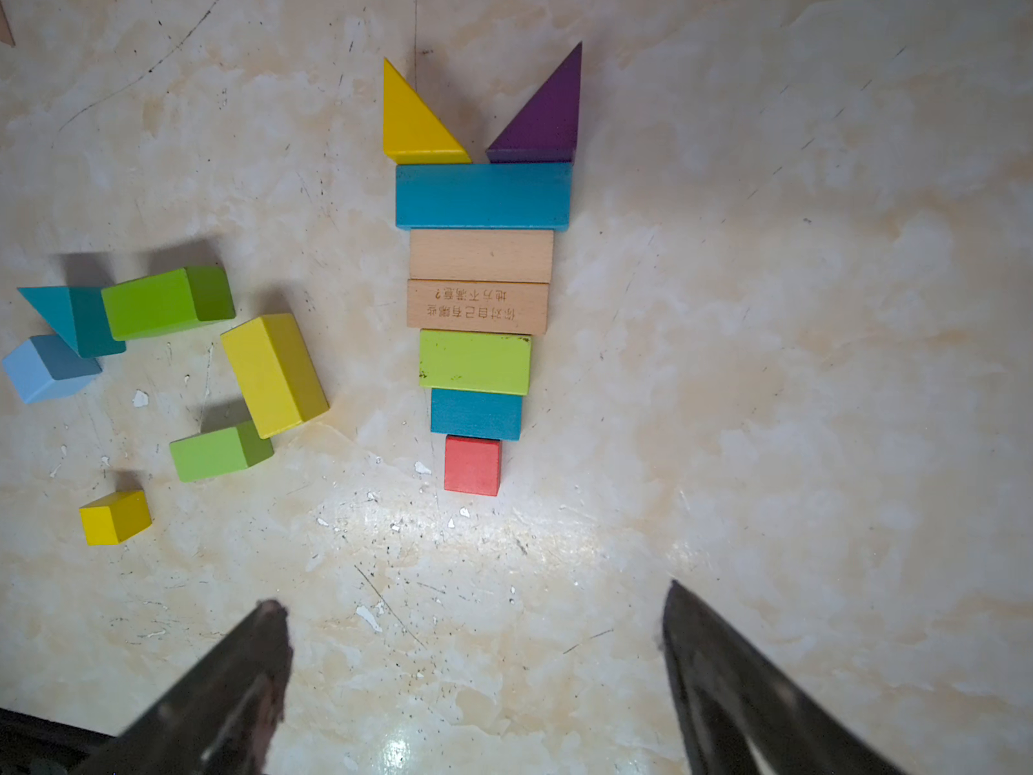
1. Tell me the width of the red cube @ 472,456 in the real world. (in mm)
Around 31 mm across.
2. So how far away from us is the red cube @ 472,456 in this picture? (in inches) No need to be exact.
It's about 9 in away.
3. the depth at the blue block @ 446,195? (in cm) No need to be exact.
Somewhere near 22 cm.
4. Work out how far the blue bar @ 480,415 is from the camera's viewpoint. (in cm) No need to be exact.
Somewhere near 24 cm.
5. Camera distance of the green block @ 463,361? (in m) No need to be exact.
0.23 m.
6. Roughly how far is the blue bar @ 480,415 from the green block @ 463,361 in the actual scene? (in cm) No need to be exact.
Approximately 3 cm.
